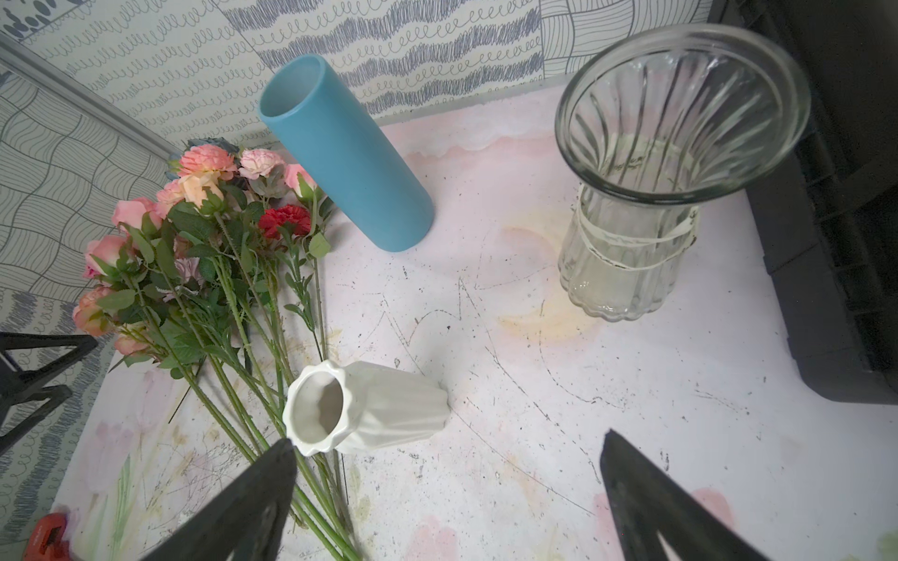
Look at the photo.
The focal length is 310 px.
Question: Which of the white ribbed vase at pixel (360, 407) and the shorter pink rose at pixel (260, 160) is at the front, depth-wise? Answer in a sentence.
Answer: Of the white ribbed vase at pixel (360, 407) and the shorter pink rose at pixel (260, 160), nearest the camera position is the white ribbed vase.

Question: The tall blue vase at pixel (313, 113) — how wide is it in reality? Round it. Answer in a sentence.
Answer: The real-world width of the tall blue vase at pixel (313, 113) is close to 0.08 m.

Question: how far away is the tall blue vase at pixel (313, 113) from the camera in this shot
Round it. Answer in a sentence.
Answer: The z-distance from the camera to the tall blue vase at pixel (313, 113) is 0.25 m.

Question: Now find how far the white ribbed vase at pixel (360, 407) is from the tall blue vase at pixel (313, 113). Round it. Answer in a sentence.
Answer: The real-world distance between the tall blue vase at pixel (313, 113) and the white ribbed vase at pixel (360, 407) is approximately 0.21 m.

